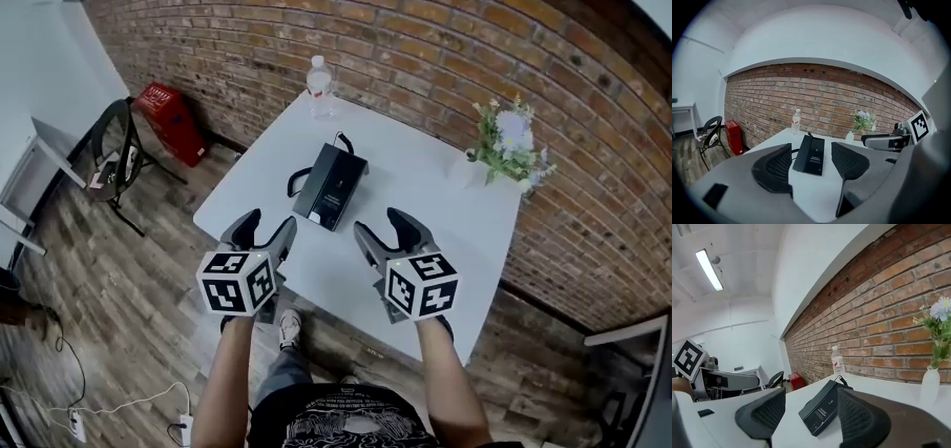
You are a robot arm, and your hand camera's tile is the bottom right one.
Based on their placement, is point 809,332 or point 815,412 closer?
point 815,412

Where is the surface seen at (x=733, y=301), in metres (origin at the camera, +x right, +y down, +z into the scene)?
(-2.675, -1.268, 2.386)

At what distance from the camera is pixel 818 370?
1.032 m

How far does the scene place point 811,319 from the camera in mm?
1009

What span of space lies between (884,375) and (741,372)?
289.0cm

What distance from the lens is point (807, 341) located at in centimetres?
119.7

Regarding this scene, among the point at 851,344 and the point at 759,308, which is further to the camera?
the point at 759,308

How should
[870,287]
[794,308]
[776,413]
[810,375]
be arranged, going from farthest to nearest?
1. [810,375]
2. [794,308]
3. [870,287]
4. [776,413]

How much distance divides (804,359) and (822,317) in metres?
0.839

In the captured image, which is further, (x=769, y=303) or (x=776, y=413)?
(x=769, y=303)

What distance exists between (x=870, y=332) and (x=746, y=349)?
3042 mm

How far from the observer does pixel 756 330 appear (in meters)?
2.577

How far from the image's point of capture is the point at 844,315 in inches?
22.93

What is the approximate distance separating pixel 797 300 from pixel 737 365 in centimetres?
272.1

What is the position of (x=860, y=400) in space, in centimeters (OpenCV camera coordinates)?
(4.1, 5.2, 5.7)

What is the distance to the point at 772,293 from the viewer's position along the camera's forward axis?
2.717m

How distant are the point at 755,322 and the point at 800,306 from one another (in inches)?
94.76

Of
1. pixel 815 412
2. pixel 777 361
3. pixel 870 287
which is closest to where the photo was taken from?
pixel 815 412

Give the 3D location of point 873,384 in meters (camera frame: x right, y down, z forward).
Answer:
(0.333, 0.245, 0.372)

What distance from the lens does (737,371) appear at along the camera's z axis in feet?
6.364

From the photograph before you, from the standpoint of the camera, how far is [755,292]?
8.928 feet

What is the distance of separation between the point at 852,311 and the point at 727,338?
10.906ft

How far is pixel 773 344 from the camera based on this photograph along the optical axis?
270.8 centimetres
